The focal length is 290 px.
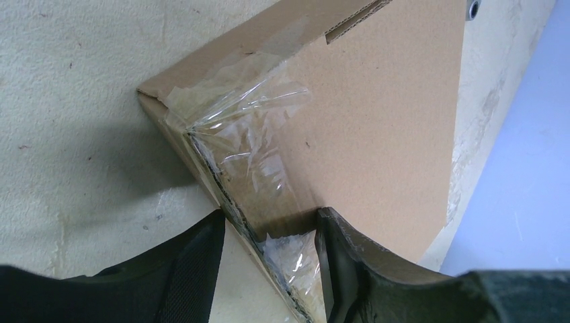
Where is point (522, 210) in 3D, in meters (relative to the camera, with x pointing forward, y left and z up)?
(0.606, -0.495, -0.098)

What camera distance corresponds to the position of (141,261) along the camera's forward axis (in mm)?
84

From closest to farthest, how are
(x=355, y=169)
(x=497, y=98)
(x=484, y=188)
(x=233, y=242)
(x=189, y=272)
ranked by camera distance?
(x=189, y=272), (x=355, y=169), (x=233, y=242), (x=497, y=98), (x=484, y=188)

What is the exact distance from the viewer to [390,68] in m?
0.15

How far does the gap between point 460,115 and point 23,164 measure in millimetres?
473

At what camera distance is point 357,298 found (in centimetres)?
8.1

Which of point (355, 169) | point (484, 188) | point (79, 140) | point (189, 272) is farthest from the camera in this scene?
point (484, 188)

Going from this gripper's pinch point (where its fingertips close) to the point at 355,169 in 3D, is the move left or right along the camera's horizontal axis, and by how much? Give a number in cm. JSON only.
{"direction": "right", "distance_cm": 4.3}

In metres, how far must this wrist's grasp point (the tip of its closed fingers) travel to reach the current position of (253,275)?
0.10

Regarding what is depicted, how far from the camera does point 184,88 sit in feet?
0.35

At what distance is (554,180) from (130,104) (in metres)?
0.75

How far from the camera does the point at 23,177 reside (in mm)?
112

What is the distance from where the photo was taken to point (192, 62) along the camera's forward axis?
0.13 metres

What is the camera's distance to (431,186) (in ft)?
0.77

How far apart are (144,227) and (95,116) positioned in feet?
0.20

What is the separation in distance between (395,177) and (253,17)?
12.9 cm

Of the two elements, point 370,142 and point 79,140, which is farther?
point 370,142

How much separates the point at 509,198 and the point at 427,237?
1.634ft

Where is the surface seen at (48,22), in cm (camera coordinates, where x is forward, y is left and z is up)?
(10.2, 8.6, 5.1)

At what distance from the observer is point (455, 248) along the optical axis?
689 millimetres

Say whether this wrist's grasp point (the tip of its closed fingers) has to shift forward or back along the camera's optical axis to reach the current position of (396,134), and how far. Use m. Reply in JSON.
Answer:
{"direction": "forward", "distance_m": 0.024}

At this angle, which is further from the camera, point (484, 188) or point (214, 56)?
point (484, 188)

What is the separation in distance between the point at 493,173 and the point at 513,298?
752mm

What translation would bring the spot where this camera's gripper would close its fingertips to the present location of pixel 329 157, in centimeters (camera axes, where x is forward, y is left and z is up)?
(-1.1, -2.7, 2.7)

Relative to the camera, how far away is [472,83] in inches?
15.95

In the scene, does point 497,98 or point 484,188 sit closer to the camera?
point 497,98

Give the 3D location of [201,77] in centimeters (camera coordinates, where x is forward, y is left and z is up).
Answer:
(11.2, 3.4, 3.4)
